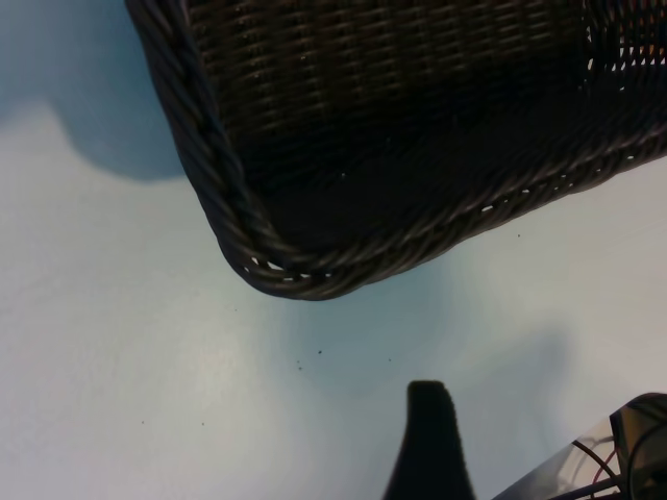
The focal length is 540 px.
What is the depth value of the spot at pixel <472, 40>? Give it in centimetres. 25 centimetres.
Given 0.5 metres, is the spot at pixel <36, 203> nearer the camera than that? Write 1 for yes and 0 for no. 1
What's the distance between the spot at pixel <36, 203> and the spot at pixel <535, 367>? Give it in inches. 10 inches.
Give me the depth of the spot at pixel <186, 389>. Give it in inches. 9 inches.
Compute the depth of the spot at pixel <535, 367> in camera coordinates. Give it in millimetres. 307 millimetres.
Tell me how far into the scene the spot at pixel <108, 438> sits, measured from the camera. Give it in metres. 0.21 metres.
